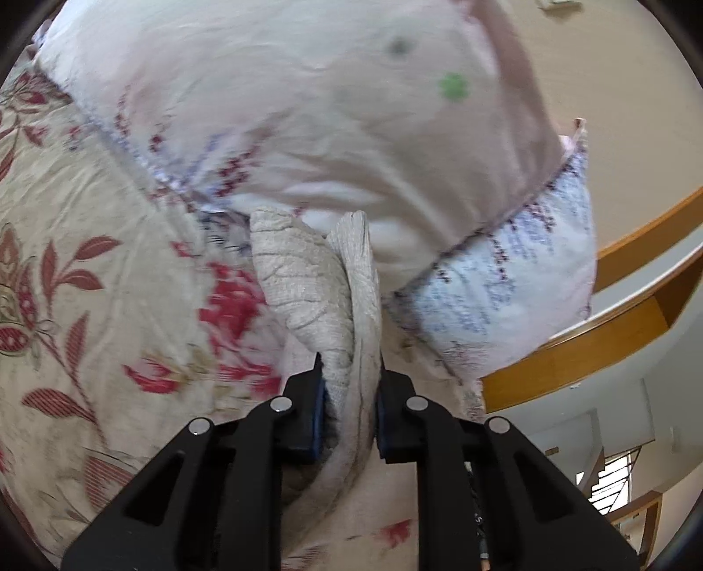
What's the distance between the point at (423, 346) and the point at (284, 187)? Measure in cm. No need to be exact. 37 cm
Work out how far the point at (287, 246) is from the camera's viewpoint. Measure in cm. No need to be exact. 11 cm
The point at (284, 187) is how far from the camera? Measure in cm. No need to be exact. 17 cm
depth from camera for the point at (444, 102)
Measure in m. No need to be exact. 0.14 m
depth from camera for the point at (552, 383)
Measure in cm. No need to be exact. 131 cm
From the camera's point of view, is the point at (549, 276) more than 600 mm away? no
